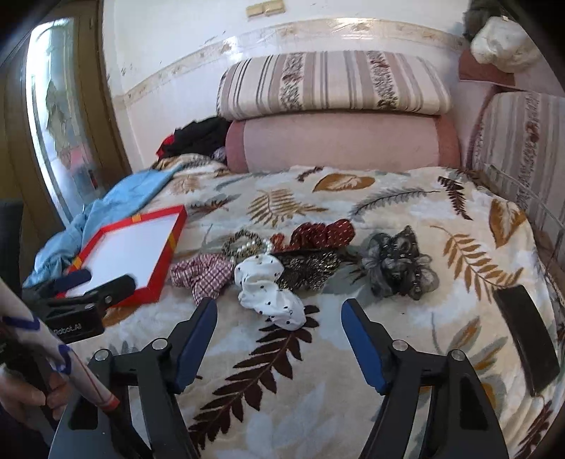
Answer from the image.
<question>Next, the distance between the spot at [286, 411] and the leaf-print blanket at [353, 370]. A rough figure will do.</question>
<answer>Somewhere around 3 inches.</answer>
<question>How far from the camera would you say the leaf-print blanket at [353, 370] is? A rough figure will do.</question>
<answer>Looks like 6 inches.</answer>
<question>So which is further, the spot at [225, 257] or the spot at [336, 127]?</question>
<answer>It's the spot at [336, 127].</answer>
